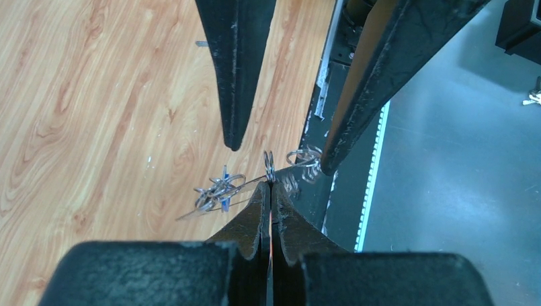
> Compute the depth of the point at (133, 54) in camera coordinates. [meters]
The estimated depth of the point at (133, 54) from the camera is 0.46 m.
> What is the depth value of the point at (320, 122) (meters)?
In camera coordinates, the point at (320, 122) has a depth of 0.47 m.
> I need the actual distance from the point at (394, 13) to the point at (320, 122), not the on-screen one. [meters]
The distance from the point at (394, 13) to the point at (320, 122) is 0.40 m.
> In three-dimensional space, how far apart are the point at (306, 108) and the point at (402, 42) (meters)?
Between the point at (306, 108) and the point at (402, 42), the distance is 0.40 m.
